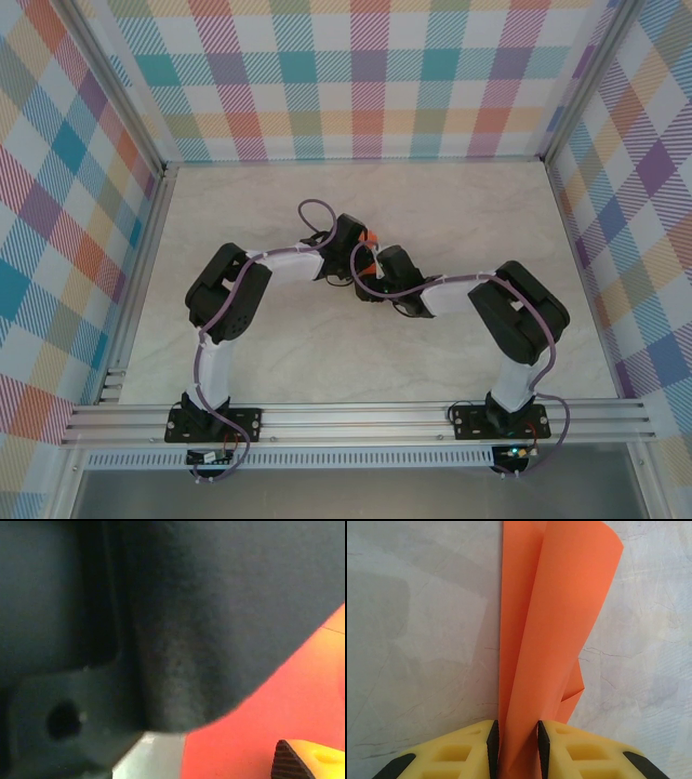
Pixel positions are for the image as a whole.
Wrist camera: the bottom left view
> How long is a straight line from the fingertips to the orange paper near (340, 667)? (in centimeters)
The orange paper near (340, 667) is located 4.6 centimetres from the end effector's fingertips.
